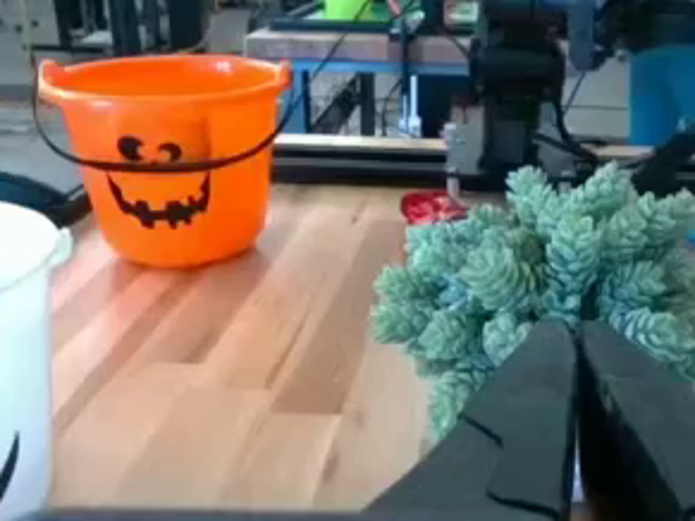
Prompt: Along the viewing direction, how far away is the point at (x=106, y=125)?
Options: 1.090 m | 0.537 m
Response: 0.537 m

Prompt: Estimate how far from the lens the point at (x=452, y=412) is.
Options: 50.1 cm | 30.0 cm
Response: 30.0 cm

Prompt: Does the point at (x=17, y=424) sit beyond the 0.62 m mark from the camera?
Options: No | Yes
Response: No

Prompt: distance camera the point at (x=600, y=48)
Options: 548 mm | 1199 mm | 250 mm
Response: 548 mm

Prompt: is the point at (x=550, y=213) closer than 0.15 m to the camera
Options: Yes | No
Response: No

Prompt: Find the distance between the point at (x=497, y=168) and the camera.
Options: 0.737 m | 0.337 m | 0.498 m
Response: 0.737 m

